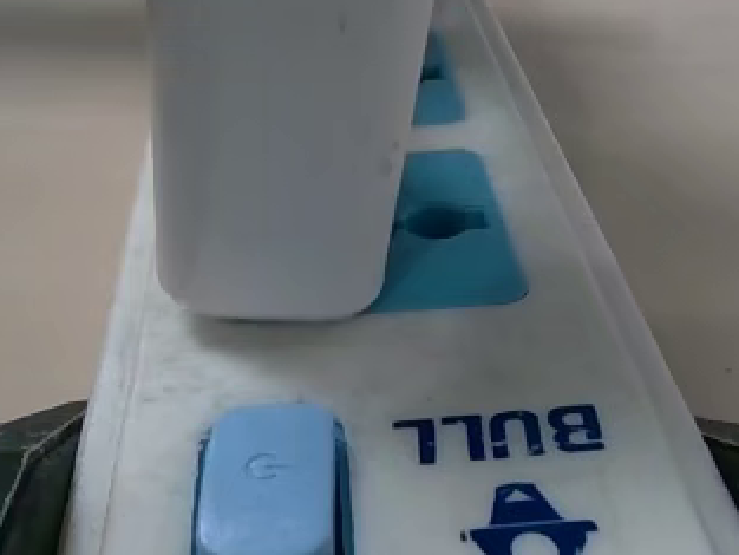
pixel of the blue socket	463,232
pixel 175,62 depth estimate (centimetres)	7.3
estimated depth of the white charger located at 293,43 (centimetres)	7.2
